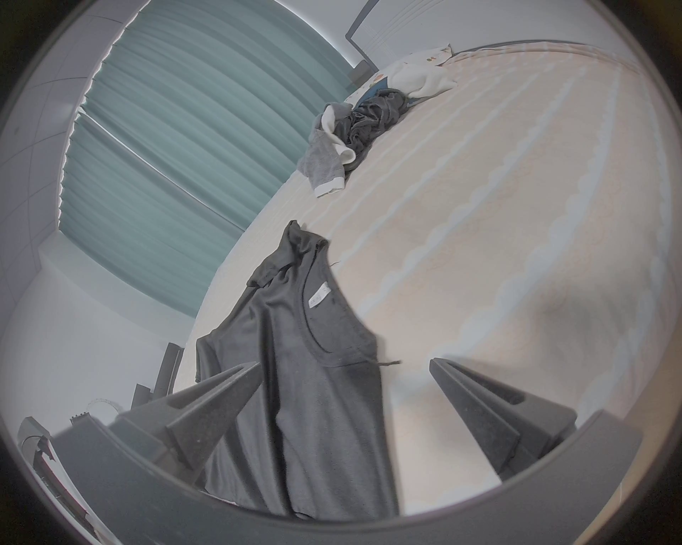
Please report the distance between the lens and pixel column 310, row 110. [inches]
Roughly 45.4 inches
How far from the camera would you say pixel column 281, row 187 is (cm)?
Roughly 112.9 centimeters
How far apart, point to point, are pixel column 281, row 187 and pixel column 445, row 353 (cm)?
Roughly 128.5 centimeters
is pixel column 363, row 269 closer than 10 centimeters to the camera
Nope
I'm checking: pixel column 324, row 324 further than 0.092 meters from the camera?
Yep
